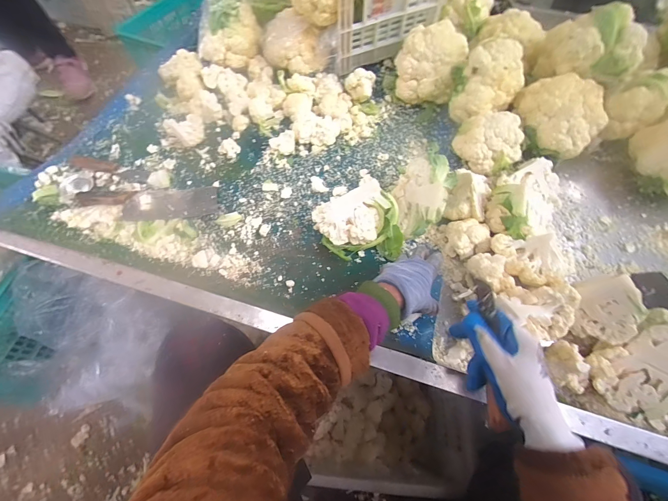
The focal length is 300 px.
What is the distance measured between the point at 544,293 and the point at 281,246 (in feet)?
1.41

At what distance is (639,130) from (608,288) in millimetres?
482

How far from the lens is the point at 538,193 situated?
60.4cm

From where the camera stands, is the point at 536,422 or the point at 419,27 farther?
the point at 419,27

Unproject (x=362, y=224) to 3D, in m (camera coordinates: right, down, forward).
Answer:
(0.051, -0.046, 0.539)

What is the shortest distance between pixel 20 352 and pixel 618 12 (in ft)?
4.83

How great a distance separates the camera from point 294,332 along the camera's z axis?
347 millimetres

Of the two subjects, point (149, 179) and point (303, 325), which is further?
point (149, 179)

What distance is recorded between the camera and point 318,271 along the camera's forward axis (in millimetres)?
554

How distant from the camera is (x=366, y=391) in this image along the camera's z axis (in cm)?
72.0

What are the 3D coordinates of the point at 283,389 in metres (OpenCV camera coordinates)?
(-0.050, 0.136, 0.299)

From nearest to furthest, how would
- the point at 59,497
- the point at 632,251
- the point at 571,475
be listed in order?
the point at 571,475 < the point at 632,251 < the point at 59,497

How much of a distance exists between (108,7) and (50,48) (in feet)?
1.15

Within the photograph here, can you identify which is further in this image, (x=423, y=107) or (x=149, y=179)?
(x=423, y=107)

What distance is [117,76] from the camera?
1.42 metres

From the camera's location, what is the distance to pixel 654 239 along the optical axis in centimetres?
60.4

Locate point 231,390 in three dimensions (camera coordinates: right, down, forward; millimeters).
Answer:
(-93, 127, 277)

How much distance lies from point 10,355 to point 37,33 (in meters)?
1.28

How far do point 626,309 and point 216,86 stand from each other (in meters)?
0.91

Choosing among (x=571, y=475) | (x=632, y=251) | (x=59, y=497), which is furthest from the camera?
(x=59, y=497)

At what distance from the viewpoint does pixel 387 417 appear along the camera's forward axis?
720 millimetres

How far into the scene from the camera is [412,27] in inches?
29.30

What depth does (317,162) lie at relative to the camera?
673mm
